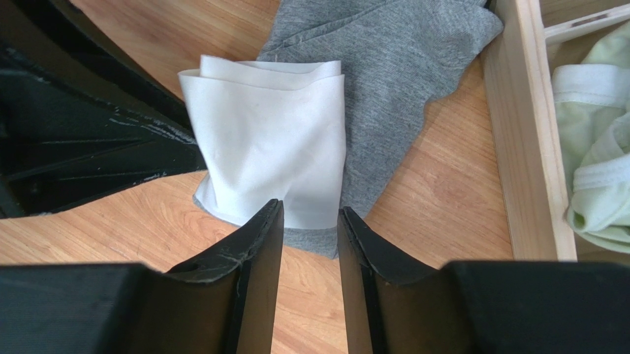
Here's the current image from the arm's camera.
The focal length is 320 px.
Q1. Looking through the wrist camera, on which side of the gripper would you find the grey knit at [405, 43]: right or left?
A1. Right

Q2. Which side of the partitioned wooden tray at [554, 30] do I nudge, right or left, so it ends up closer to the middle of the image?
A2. Right

